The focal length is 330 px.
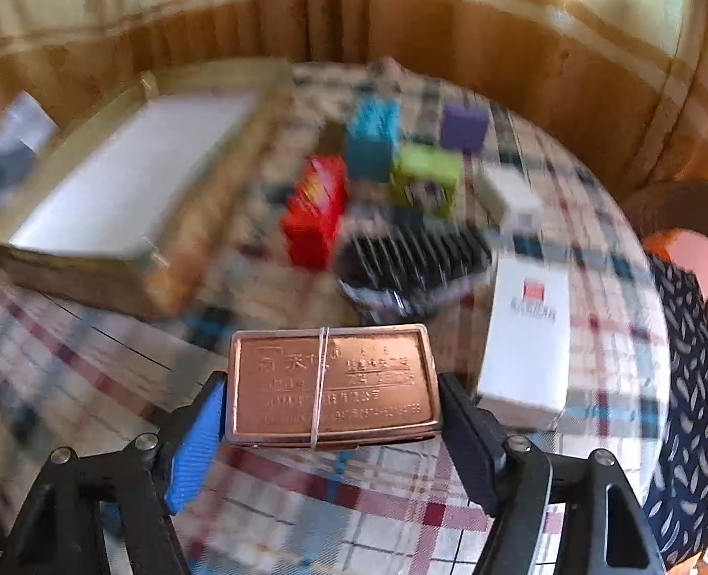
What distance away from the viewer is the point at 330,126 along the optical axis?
0.807 feet

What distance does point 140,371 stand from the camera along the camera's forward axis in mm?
132

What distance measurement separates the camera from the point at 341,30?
0.505 meters

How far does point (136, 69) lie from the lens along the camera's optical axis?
0.800 m

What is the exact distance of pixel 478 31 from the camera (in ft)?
1.171

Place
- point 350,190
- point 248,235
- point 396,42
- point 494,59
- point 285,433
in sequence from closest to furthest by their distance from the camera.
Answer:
point 285,433, point 248,235, point 350,190, point 494,59, point 396,42

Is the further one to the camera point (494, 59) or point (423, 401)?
point (494, 59)

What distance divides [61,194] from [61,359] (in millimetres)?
176

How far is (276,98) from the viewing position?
241mm

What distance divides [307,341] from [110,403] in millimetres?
110

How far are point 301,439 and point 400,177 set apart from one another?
15.7 cm

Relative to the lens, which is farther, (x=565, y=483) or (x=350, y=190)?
(x=350, y=190)

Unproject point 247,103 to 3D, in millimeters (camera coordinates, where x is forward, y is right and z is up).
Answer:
(282, -107, 191)

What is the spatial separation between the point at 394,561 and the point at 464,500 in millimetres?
36

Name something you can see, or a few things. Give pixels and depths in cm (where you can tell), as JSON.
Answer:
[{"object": "green cube", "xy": [425, 176], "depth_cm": 18.2}, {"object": "small white box", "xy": [512, 197], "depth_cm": 18.7}, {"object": "patterned cushion", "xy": [696, 376]}, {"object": "checked tablecloth", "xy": [327, 518], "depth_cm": 9.9}, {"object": "blue brick", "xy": [372, 139], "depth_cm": 19.5}, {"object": "flat copper tin", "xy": [327, 382], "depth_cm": 10.2}]

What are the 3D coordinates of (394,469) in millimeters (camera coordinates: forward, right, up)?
(112, 17, -71)

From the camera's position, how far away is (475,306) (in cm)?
16.1

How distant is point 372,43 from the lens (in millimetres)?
465
